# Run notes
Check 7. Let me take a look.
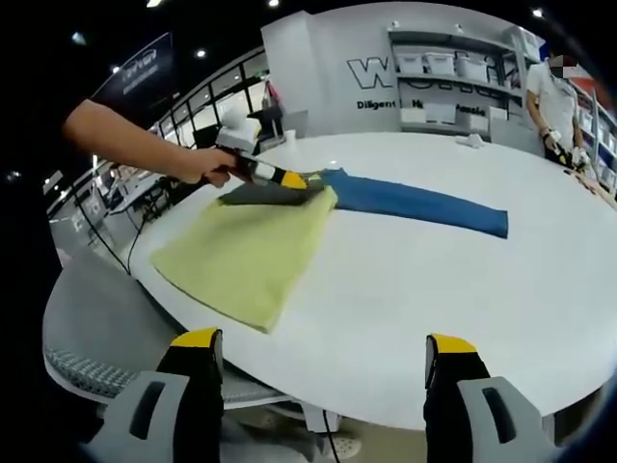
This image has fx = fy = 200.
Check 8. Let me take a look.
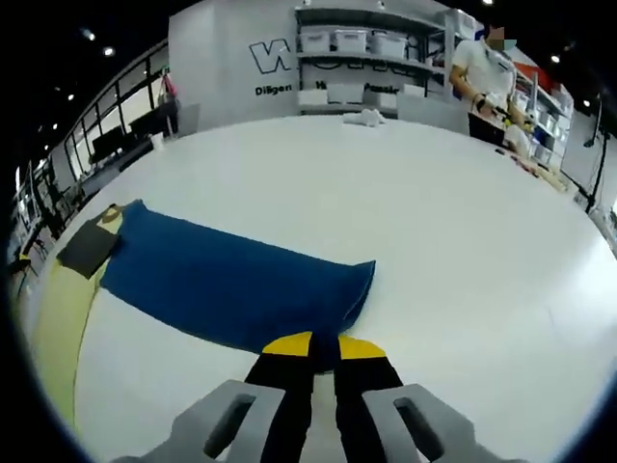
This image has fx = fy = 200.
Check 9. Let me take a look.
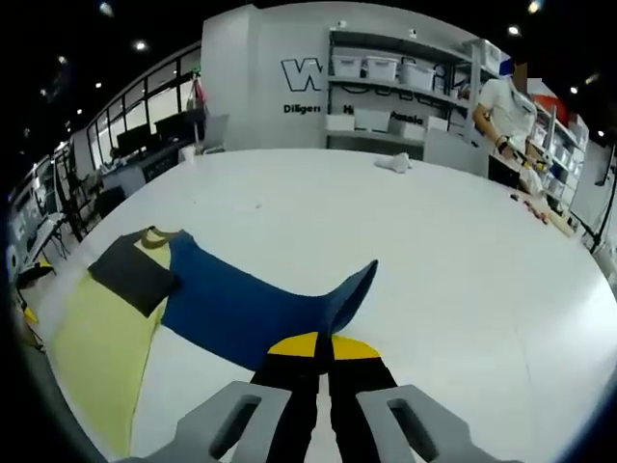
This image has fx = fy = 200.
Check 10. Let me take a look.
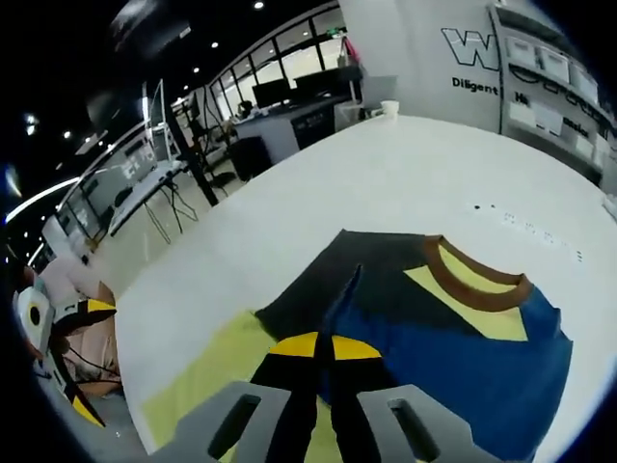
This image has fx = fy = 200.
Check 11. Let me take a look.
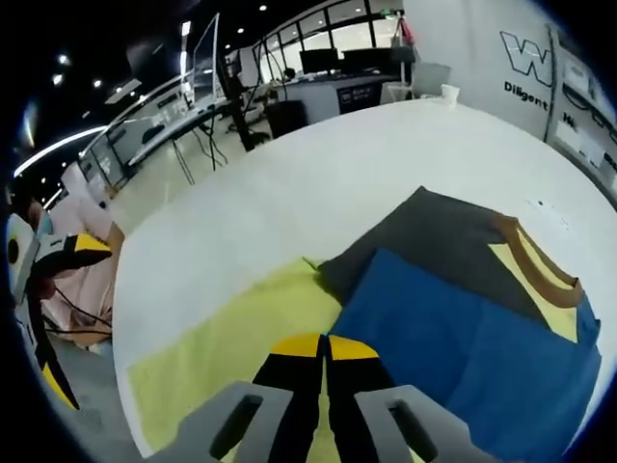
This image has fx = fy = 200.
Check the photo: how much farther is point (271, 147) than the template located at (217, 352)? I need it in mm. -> About 245 millimeters.
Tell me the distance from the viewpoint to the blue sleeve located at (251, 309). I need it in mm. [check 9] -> About 240 millimeters.
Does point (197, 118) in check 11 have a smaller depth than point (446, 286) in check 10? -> No.
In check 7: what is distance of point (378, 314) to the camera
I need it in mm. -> About 178 millimeters.
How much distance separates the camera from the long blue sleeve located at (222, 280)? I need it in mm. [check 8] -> About 154 millimeters.
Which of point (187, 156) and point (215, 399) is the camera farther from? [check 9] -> Point (187, 156).
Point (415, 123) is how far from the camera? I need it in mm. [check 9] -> About 2032 millimeters.
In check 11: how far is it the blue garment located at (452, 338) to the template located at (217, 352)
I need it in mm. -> About 170 millimeters.
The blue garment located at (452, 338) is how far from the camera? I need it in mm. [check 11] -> About 103 millimeters.
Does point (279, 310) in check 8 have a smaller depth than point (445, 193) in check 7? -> Yes.
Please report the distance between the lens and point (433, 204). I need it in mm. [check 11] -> About 185 millimeters.
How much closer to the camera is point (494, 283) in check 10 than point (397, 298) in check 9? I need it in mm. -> 104 millimeters.
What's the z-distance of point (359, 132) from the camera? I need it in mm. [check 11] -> About 351 millimeters.
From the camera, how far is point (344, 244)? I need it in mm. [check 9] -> About 349 millimeters.
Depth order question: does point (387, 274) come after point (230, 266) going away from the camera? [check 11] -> No.
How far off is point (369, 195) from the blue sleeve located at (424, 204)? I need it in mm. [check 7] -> About 104 millimeters.
